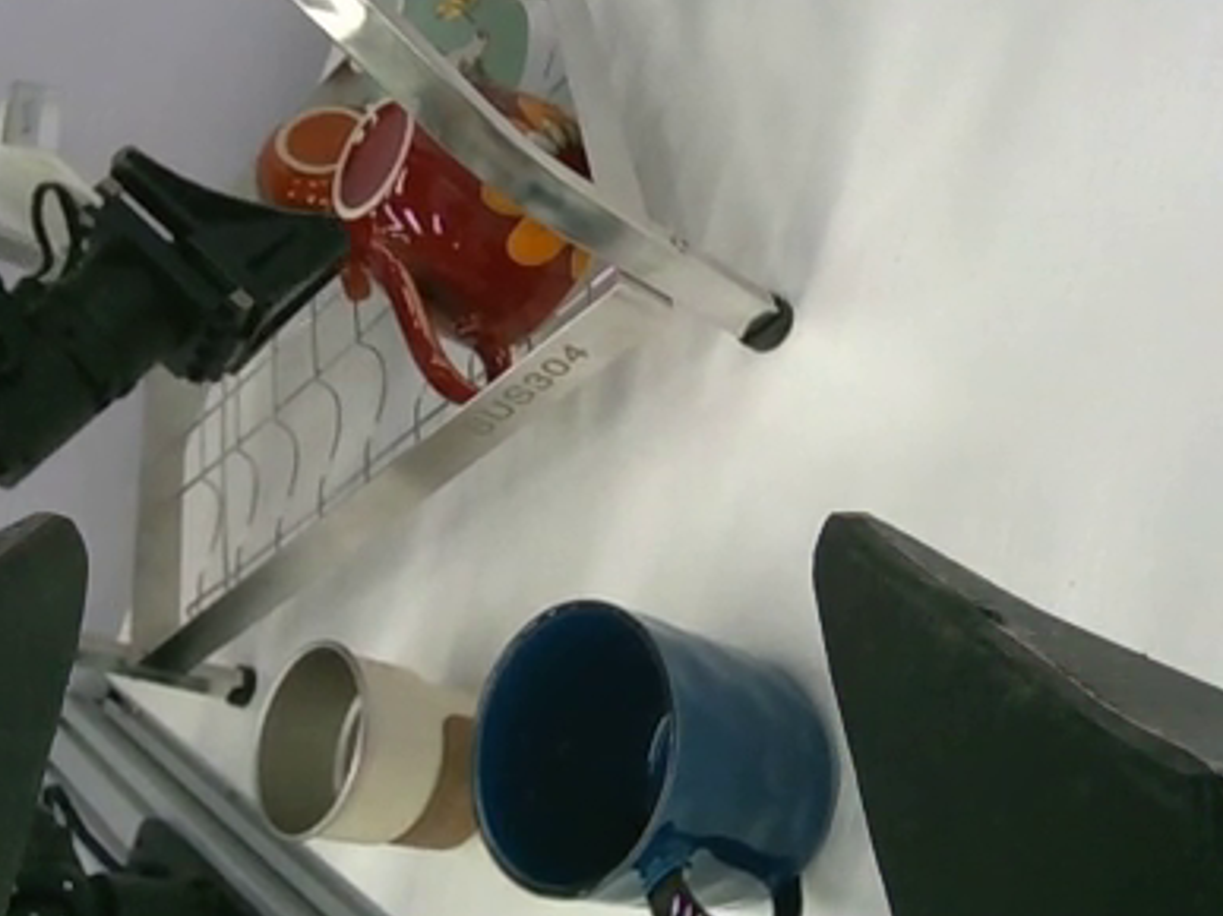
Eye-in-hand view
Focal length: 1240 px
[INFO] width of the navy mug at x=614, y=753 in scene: 11 cm
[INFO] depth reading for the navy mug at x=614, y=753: 44 cm
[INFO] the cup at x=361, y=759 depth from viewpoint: 46 cm
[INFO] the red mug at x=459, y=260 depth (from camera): 49 cm
